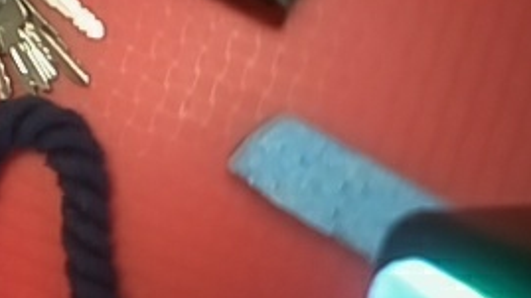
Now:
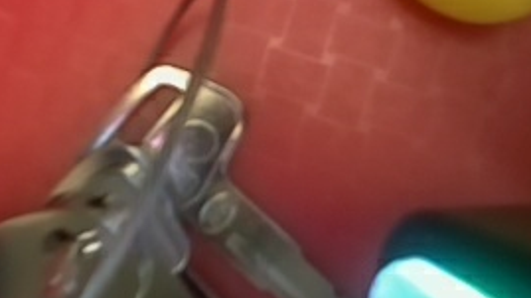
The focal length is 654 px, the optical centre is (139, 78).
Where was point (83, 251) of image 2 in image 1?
out of view
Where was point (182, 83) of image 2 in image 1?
out of view
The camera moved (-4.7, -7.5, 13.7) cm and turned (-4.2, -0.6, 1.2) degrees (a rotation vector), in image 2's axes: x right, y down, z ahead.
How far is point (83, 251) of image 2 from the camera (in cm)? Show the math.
Same point in image 1: out of view, so can't triangulate
Estimated depth ≈ 9.7 cm
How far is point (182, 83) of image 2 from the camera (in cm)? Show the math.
Same point in image 1: out of view, so can't triangulate
Estimated depth ≈ 10.2 cm
